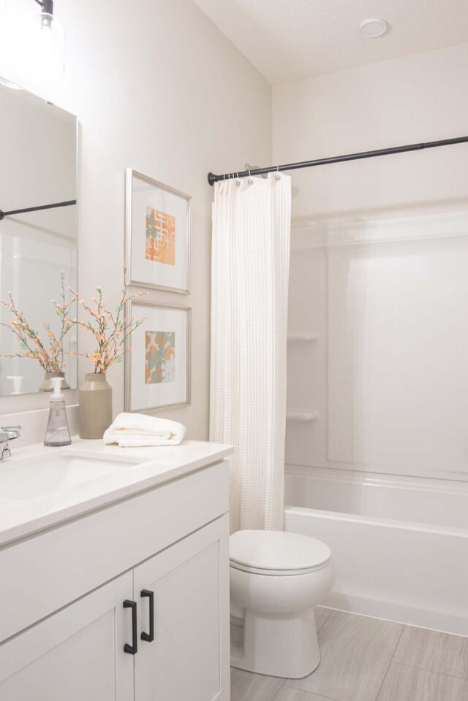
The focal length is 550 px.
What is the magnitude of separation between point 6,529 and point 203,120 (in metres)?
2.13

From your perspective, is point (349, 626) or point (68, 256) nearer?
point (68, 256)

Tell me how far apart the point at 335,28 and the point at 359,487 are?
2.34m

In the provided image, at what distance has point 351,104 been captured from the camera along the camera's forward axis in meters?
3.09

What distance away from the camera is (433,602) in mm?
2178

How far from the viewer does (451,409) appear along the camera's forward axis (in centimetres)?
283

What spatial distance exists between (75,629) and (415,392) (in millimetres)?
2283

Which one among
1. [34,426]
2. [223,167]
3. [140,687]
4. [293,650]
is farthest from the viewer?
[223,167]

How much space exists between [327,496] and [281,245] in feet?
4.75

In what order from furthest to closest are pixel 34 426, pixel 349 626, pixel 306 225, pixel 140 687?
pixel 306 225
pixel 349 626
pixel 34 426
pixel 140 687

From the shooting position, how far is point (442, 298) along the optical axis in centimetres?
286

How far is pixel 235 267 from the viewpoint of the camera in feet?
7.97

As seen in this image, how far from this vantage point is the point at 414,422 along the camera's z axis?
2904 mm

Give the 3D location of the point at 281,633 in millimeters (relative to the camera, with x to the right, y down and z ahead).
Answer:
(162, 976, 1883)

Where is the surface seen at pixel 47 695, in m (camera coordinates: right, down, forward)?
(-0.33, 0.61, 0.97)

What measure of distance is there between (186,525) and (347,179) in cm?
235

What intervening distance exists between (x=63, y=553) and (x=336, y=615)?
1.67 metres

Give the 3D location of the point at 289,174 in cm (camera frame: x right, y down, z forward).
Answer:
(33, -106, 327)

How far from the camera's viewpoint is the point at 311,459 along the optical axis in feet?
10.3

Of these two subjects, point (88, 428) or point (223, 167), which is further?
point (223, 167)

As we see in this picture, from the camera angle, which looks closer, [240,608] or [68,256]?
[68,256]

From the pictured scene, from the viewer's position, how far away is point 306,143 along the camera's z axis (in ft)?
10.5

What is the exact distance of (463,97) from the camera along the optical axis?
2.82 m
